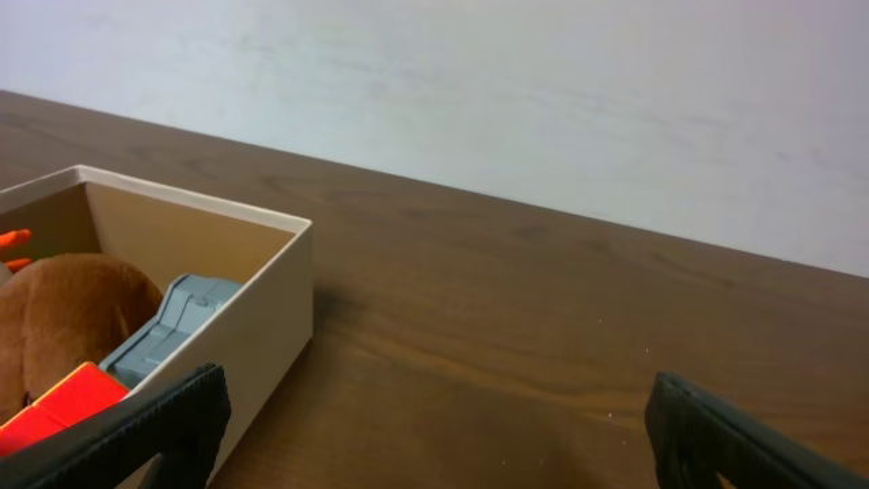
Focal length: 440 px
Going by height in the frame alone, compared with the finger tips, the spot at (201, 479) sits lower.
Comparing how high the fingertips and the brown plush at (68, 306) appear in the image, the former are lower.
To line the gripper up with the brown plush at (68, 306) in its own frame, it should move 184 millimetres to the left and 50 millimetres down.
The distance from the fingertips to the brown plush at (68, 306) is 222 millimetres.
